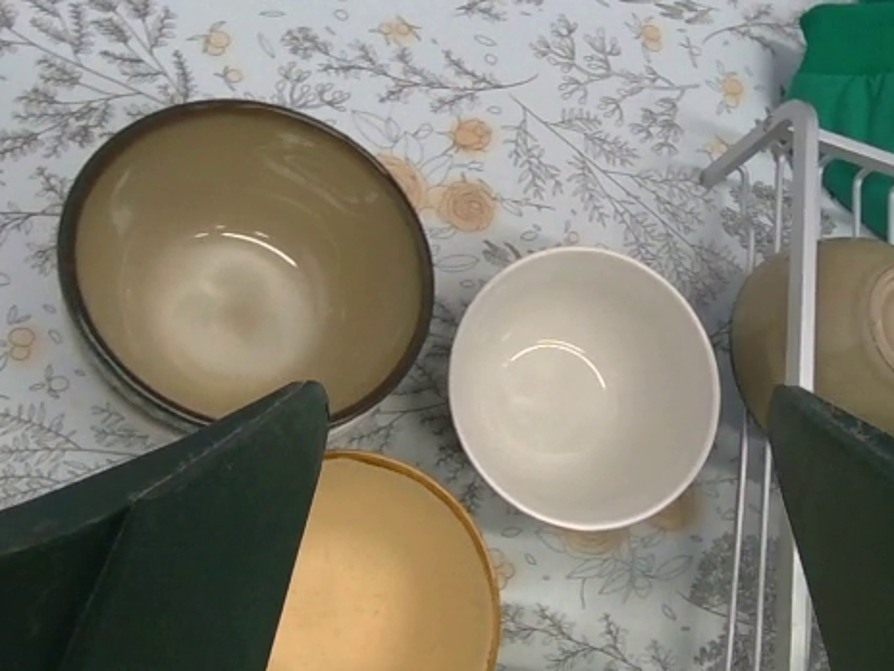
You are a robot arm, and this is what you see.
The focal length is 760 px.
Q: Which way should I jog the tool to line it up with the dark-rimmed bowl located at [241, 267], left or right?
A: Left
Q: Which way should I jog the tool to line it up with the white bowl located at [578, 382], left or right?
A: Right
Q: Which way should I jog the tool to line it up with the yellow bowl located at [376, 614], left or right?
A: Left
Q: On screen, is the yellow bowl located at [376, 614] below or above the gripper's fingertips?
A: Below
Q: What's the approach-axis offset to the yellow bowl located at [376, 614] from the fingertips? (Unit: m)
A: Approximately 0.019 m
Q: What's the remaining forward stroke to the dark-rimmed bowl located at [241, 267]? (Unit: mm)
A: Approximately 105 mm
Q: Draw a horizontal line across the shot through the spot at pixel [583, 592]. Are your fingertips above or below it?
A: Above
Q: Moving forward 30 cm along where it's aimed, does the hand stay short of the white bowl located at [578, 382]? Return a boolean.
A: False
